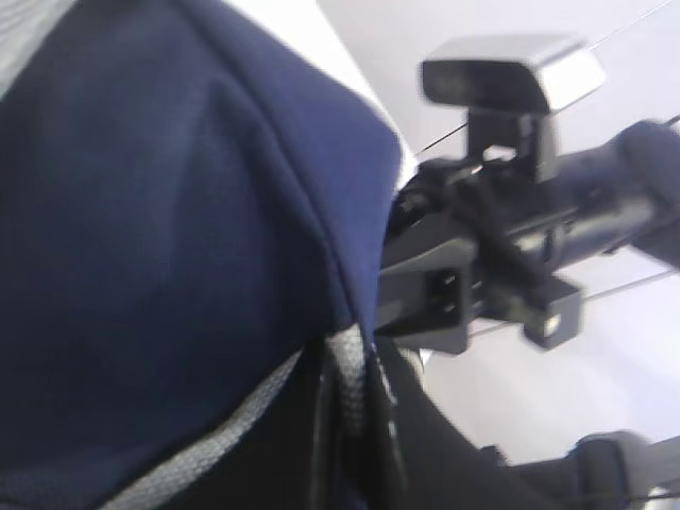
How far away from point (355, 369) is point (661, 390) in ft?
2.86

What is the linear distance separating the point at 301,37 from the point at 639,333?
648 millimetres

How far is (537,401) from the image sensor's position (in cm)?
90.2

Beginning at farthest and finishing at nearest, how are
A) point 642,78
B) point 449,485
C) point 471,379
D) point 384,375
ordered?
point 471,379 → point 642,78 → point 384,375 → point 449,485

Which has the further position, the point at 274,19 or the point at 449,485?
the point at 274,19

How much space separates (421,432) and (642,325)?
2.719 ft

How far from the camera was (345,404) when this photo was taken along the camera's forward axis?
9.9cm

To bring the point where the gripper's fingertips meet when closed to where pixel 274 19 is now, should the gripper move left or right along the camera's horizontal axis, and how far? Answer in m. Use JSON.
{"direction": "left", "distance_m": 0.086}

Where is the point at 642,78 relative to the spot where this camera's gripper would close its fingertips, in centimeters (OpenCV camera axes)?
(37.8, -23.6, 54.5)

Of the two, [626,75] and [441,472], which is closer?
[441,472]

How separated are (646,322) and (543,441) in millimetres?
285

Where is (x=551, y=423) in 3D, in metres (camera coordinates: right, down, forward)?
(0.361, 0.316, 0.898)

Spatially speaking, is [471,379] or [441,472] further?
[471,379]

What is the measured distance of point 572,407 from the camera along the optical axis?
0.87 m

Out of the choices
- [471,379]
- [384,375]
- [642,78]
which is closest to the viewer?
[384,375]

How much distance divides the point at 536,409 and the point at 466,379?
0.12 meters

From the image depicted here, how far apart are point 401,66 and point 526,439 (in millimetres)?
678

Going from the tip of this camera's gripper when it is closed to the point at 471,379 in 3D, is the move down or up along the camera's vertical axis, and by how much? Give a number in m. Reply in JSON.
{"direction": "down", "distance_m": 0.223}

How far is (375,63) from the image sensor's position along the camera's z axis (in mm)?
861

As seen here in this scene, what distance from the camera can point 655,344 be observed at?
0.78 metres

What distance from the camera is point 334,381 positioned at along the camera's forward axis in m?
0.10

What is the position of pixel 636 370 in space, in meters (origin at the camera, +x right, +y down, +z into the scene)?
(0.452, 0.202, 0.803)

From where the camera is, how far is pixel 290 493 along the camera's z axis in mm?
63

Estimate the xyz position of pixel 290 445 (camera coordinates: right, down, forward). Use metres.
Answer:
(-0.007, 0.030, 0.075)

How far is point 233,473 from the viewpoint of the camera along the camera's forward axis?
2.67 inches

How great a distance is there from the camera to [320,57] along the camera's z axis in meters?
0.72

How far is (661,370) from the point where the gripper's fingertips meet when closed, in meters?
0.83
